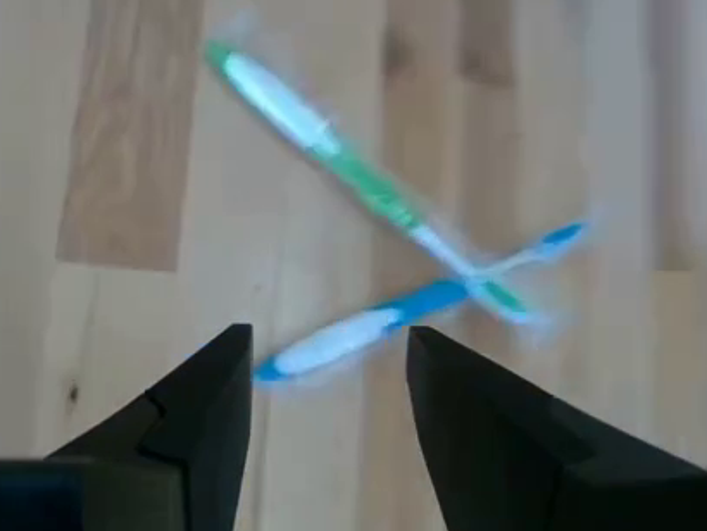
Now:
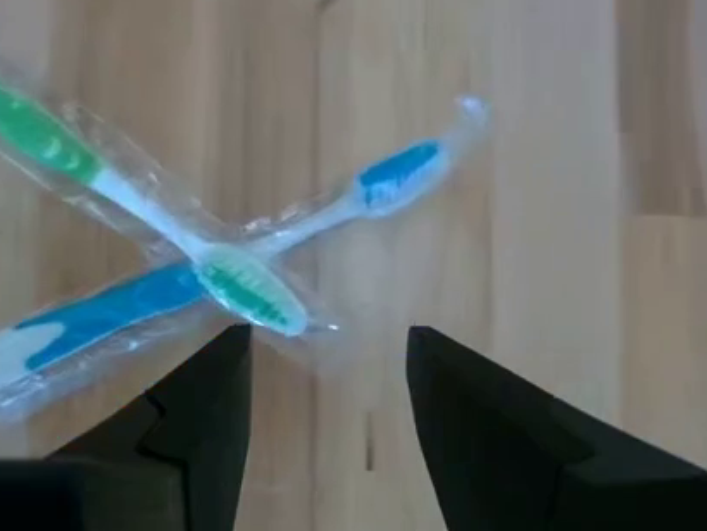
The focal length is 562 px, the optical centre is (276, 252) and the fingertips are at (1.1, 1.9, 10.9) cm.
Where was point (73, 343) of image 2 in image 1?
[409, 319]
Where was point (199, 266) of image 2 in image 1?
[473, 280]
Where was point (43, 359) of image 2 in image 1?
[394, 328]
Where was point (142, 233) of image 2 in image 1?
[436, 259]
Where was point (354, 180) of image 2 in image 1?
[539, 239]
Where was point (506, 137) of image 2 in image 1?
[601, 216]
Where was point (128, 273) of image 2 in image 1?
[428, 281]
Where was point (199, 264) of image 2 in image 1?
[473, 279]
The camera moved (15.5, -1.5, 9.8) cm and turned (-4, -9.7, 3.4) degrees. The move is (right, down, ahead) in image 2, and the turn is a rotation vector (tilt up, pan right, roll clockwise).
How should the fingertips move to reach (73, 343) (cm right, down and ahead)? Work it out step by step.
Match in image 1: (409, 319)
Lens distortion: small
Without the rotation = (409, 319) rotated by (4, 9.7, -3.4) degrees = (516, 271)
Shift in x = 516 - 73 = 443 px
Pixels from centre = 516 - 276 = 240 px
Depth = (focal length · move right - pixels from centre · move ahead) / shift = (562 · 15.5 - 240 · 9.8) / 443 = (8711 - 2352) / 443 = 6359 / 443 = 14.4 cm
Right of the camera = (x - centre x) · depth / focal length = (73 - 276) · 14.4 / 562 = -5.2 cm
Down from the camera = (y - centre y) · depth / focal length = (343 - 252) · 14.4 / 562 = 2.3 cm
Offset = (right, down, depth) - fingertips = (-5.2, 2.3, 14.4) - (1.1, 1.9, 10.9) = (-6.3, 0.4, 3.5) cm
Between the fingers? no
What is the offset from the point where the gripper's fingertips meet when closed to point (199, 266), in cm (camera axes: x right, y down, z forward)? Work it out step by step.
Match in image 1: (473, 280)
Lens distortion: small
Without the rotation = (473, 280) rotated by (4, 9.7, -3.4) degrees = (588, 226)
Shift in x = 588 - 199 = 389 px
Pixels from centre = 588 - 276 = 312 px
Depth = (focal length · move right - pixels from centre · move ahead) / shift = (562 · 15.5 - 312 · 9.8) / 389 = (8711 - 3057.6) / 389 = 5653.4 / 389 = 14.5 cm
Right of the camera = (x - centre x) · depth / focal length = (199 - 276) · 14.5 / 562 = -2.0 cm
Down from the camera = (y - centre y) · depth / focal length = (266 - 252) · 14.5 / 562 = 0.4 cm
Offset = (right, down, depth) - fingertips = (-2.0, 0.4, 14.5) - (1.1, 1.9, 10.9) = (-3.1, -1.5, 3.6) cm
Between the fingers? no
